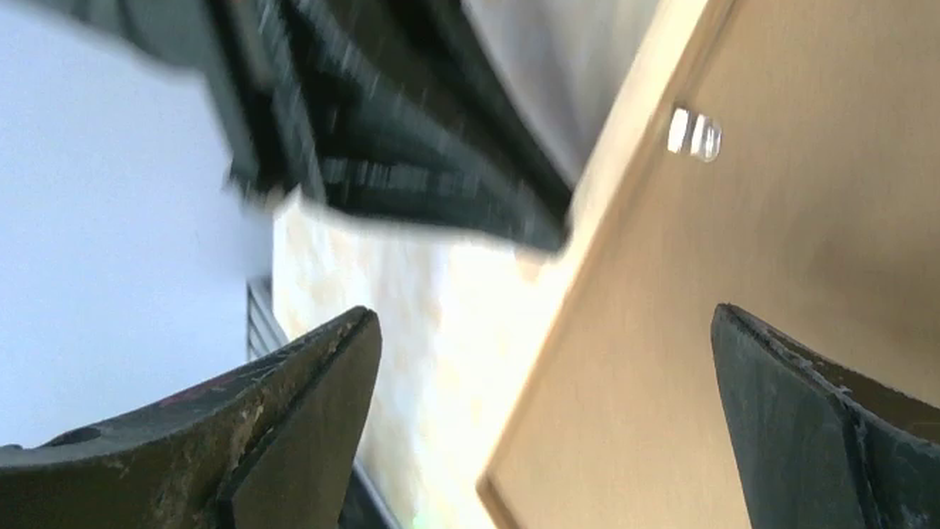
Should the end effector go left or right so it's aligned with the brown backing board at (918, 214)? right
From the tips of the fingers, how far forward along the approach axis is the brown backing board at (918, 214)? 0.011 meters
